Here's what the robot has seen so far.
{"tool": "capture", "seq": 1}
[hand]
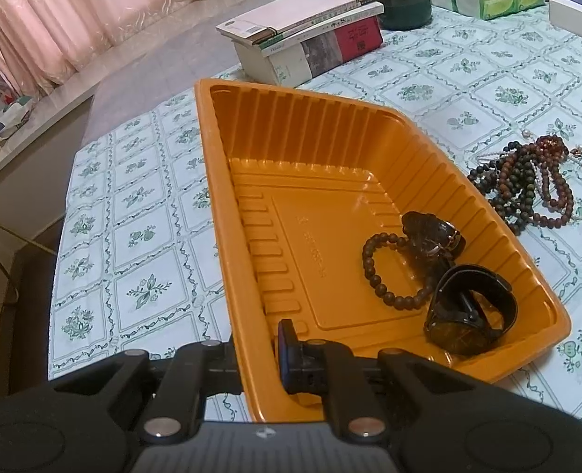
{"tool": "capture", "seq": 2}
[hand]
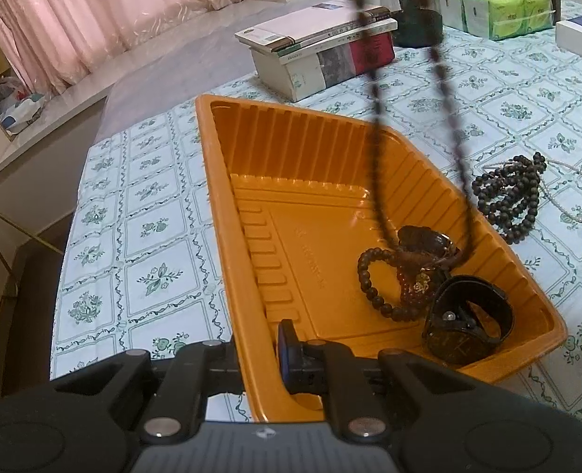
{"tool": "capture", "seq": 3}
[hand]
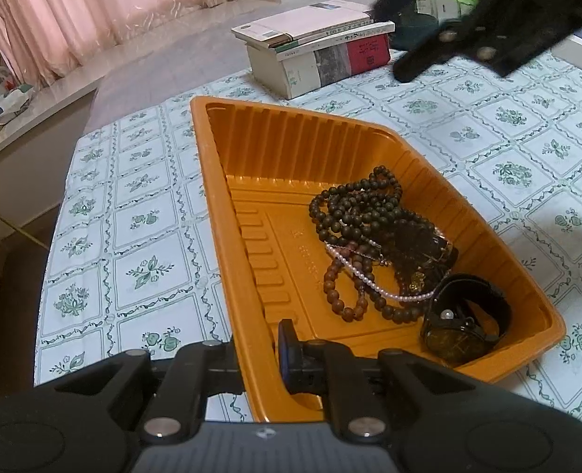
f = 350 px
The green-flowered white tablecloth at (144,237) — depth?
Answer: 365 millimeters
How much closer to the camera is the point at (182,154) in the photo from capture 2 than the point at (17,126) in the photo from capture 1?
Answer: 756 millimeters
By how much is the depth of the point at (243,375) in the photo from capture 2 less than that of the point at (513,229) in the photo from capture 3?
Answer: 176 millimeters
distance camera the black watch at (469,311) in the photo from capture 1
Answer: 193 millimeters
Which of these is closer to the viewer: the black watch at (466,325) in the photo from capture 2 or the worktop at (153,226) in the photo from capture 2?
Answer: the black watch
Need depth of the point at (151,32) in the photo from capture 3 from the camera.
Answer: 1511 millimeters
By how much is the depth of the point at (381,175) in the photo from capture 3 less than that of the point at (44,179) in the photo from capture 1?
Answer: 908 millimeters
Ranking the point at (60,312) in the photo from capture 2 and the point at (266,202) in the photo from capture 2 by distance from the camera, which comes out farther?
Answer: the point at (60,312) in the photo from capture 2
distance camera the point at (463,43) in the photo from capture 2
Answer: 539 millimeters
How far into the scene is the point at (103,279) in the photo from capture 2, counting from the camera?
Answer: 358 millimeters
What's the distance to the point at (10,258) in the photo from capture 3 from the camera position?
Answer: 1246 millimeters
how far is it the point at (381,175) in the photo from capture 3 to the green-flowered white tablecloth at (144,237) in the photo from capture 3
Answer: 259 millimeters
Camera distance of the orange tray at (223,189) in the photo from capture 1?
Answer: 160 millimeters
